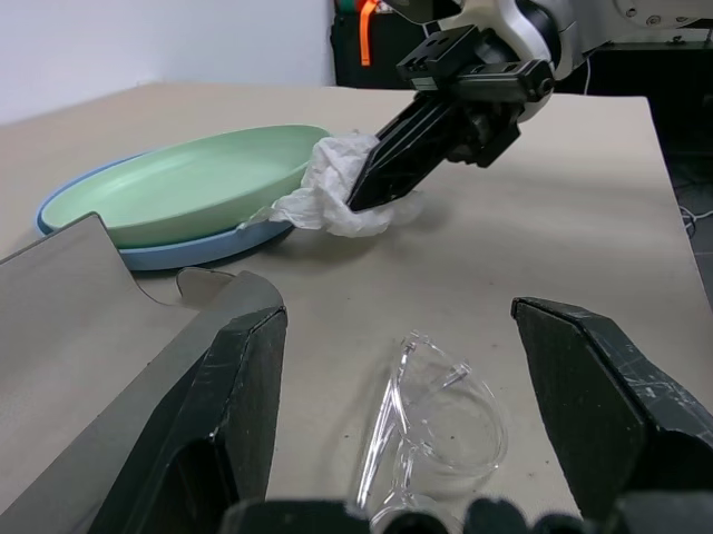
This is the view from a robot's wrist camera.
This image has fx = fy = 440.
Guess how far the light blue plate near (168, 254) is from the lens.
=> ~24.6 centimeters
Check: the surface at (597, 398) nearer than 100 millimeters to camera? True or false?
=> true
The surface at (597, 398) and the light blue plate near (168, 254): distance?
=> ~23.0 centimeters
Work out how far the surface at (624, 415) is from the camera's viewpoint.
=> ~6.4 centimeters
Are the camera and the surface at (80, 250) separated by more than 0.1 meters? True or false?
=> true
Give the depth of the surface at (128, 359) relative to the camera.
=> ~20.4 centimeters
